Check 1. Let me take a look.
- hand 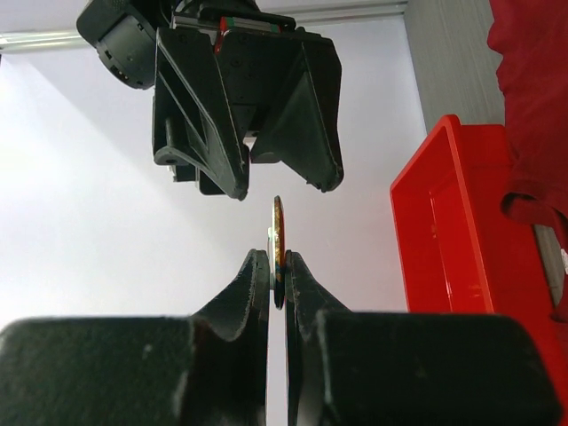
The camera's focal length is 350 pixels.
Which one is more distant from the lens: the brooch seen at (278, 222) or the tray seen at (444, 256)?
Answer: tray
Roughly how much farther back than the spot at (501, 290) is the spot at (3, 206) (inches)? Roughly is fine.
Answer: 14
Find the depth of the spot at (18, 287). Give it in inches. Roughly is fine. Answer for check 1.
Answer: 27
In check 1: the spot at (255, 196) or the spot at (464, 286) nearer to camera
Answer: spot at (464, 286)
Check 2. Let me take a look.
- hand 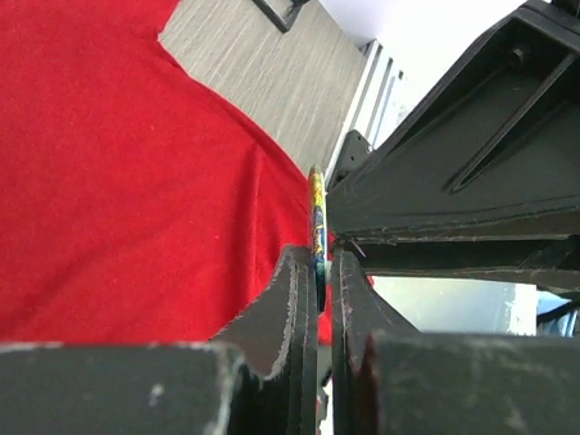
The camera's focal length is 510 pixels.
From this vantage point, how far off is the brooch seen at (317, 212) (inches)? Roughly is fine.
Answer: 5
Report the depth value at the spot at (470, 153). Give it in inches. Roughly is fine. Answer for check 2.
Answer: 5
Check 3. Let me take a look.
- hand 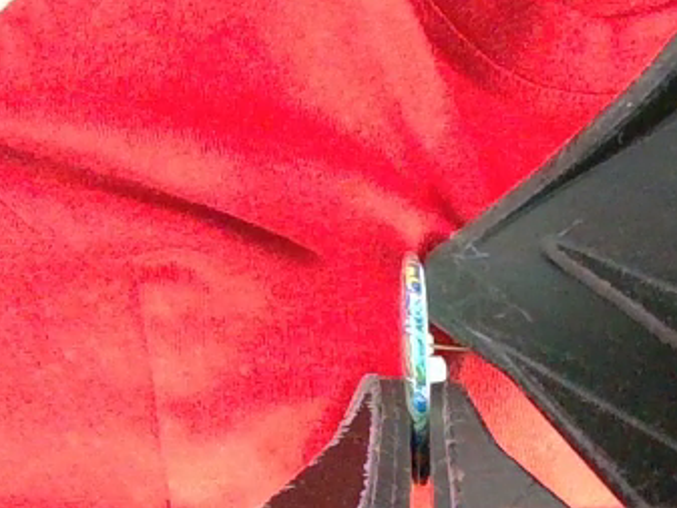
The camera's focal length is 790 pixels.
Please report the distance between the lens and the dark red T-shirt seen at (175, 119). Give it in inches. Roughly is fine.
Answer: 7
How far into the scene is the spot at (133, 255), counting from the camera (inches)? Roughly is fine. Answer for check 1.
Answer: 27
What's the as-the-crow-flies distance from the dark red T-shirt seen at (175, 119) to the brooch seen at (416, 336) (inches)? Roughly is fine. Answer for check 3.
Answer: 3
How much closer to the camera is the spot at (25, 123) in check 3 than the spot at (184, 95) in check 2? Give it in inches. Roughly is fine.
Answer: 13
